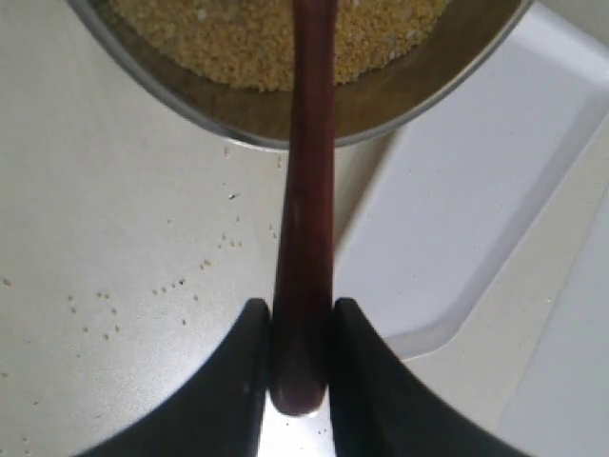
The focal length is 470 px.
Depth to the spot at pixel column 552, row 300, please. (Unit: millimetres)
~544 mm
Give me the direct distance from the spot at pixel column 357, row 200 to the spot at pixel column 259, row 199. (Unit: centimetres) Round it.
~6 cm
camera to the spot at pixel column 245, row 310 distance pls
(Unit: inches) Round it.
~4 in
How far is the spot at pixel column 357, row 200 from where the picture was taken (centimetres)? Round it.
~25 cm
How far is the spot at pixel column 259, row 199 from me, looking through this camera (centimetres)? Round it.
~21 cm
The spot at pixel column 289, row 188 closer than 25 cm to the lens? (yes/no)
yes
